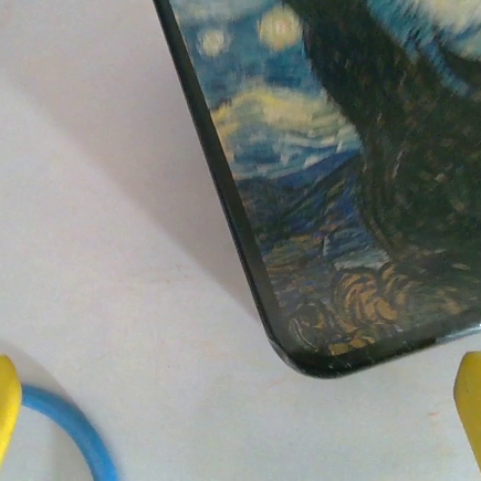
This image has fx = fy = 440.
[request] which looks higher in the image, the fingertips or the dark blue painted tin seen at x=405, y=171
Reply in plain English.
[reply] The dark blue painted tin seen at x=405, y=171 is higher in the image.
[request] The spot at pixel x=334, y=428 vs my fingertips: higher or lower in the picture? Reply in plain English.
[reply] In the picture, the spot at pixel x=334, y=428 appears lower than the fingertips.
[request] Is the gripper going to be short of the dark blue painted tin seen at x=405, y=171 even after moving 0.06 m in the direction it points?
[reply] Nope.
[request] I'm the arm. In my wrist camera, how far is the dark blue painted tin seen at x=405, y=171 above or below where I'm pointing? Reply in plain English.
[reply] I'd say 0.034 m up.
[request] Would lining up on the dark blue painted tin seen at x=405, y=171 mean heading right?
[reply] Yep.
